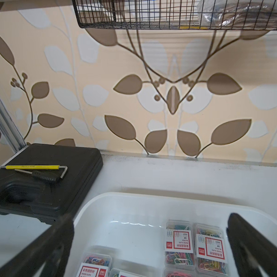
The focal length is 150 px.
If the hand keeps moving straight where it points, how far until the fingertips are level with the black hard case at pixel (38, 184)?
I'd say 0.212m.
You're trying to reach the black hard case at pixel (38, 184). Move left or right?
I'm going with left.
